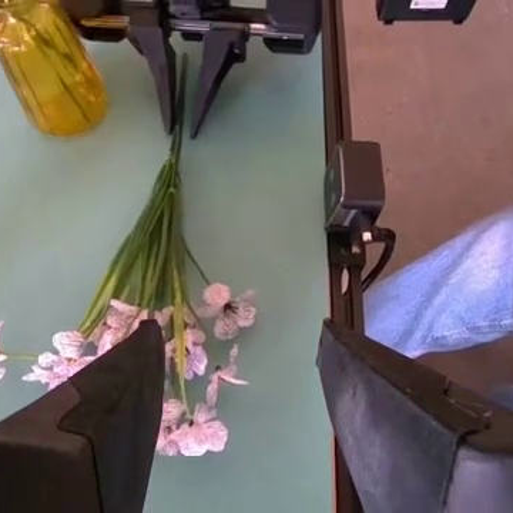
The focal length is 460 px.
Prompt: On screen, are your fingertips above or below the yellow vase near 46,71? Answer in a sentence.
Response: In the picture, the fingertips are below the yellow vase near 46,71.

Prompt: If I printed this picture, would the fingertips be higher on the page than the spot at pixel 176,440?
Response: Yes.

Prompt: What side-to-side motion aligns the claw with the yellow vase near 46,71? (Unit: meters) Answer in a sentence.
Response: Relative to the jaws, the side-to-side position of the yellow vase near 46,71 is 0.119 m to the left.

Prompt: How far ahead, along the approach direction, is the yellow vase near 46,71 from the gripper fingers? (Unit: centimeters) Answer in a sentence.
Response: The approach-axis offset between the TCP and the yellow vase near 46,71 is 24.8 cm.

